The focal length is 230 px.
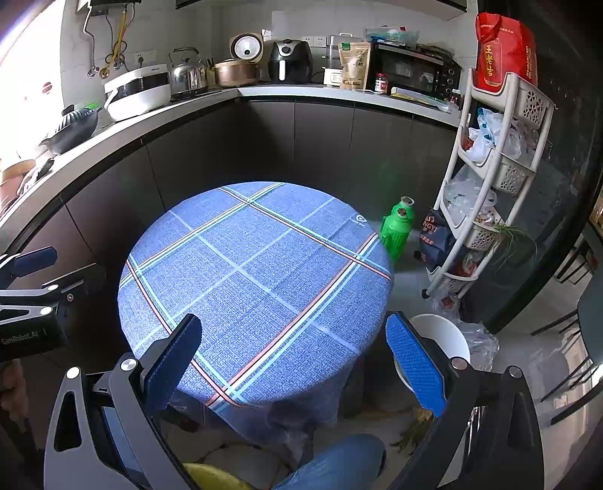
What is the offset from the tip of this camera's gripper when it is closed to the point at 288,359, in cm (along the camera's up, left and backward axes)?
(-11.1, 1.1, -16.8)

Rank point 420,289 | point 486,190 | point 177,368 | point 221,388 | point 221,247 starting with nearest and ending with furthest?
point 177,368 → point 221,388 → point 221,247 → point 486,190 → point 420,289

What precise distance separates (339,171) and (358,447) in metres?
1.215

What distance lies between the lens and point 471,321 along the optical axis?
0.827 metres

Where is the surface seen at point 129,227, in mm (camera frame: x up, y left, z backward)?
(82, 529, -598)

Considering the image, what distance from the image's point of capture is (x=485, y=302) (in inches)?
29.65

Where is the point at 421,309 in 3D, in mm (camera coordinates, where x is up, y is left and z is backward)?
(-267, -599, -963)

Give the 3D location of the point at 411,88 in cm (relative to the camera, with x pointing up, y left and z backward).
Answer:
(94.9, -66.7, -95.5)

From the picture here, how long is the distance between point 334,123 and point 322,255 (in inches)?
35.27

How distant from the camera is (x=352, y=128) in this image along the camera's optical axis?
1026mm

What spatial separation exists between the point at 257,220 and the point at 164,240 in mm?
225

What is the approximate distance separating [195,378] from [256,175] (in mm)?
1250

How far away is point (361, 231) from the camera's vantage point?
1.612ft

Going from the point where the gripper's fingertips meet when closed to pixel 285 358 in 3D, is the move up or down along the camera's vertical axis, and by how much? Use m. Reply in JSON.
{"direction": "down", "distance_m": 0.110}

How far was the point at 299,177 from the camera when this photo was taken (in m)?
1.285

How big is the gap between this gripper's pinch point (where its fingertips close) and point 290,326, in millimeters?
219

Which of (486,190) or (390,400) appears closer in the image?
(390,400)

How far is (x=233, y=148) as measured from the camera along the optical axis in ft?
3.756

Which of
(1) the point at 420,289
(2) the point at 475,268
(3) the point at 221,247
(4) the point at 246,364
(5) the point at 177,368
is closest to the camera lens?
(5) the point at 177,368

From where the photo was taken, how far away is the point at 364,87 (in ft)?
3.115

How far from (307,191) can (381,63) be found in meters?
1.013

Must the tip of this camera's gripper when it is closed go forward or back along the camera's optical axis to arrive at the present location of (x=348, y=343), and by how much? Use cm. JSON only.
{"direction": "forward", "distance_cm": 18.5}

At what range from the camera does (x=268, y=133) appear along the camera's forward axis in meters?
1.143

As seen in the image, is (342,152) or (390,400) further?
(342,152)

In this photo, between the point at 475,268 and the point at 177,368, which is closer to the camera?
the point at 177,368

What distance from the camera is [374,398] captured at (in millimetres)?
526

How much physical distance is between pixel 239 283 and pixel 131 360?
0.330 meters
